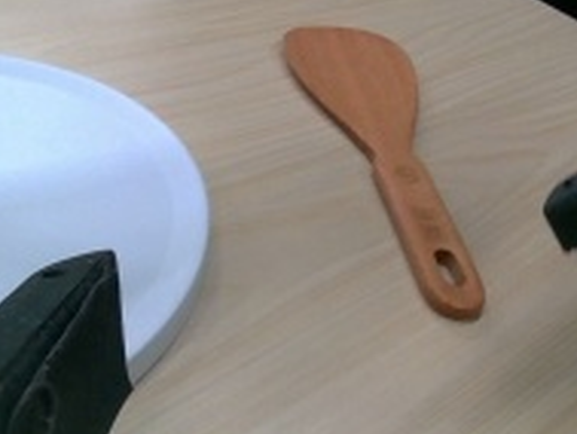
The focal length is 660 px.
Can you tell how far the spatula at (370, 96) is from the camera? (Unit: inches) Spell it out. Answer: Fourteen inches.
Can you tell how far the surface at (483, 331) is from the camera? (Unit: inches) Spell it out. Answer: Ten inches.
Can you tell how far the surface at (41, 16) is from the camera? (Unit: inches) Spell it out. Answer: Fourteen inches.
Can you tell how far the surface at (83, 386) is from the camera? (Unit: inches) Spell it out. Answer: Three inches.
